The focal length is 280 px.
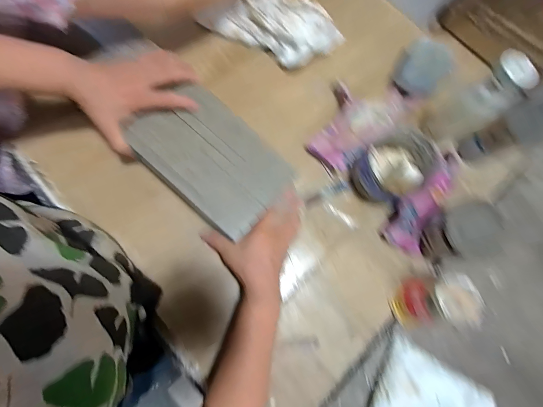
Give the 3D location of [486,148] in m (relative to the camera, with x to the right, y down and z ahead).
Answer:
(0.366, -0.095, 0.475)

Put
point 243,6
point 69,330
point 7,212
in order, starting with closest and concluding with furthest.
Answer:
point 69,330
point 7,212
point 243,6

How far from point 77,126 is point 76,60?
0.441 feet

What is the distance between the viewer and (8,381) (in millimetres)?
164

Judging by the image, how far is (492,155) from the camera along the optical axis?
0.480 meters

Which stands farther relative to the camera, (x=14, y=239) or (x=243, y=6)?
(x=243, y=6)

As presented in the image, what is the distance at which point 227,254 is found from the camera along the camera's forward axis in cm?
38.0

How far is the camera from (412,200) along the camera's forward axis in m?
0.437

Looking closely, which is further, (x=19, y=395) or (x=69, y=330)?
(x=69, y=330)

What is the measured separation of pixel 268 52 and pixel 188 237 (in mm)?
361

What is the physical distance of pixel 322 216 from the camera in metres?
0.455

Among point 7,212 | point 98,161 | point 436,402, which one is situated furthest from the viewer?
point 98,161

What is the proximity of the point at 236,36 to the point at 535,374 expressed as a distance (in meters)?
0.734

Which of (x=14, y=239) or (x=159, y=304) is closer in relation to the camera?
(x=14, y=239)

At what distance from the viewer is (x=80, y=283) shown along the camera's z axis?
0.231 metres

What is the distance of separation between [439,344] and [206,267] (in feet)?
1.182

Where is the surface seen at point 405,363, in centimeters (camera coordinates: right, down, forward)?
(18.7, 22.3, 38.9)

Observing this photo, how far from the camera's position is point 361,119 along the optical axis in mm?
487

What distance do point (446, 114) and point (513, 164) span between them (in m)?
0.150

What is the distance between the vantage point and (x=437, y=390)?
0.376 meters

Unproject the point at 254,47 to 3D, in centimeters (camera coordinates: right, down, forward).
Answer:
(-3.2, -28.7, 51.1)

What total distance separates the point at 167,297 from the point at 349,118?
406 millimetres

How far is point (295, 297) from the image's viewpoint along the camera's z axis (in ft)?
1.360
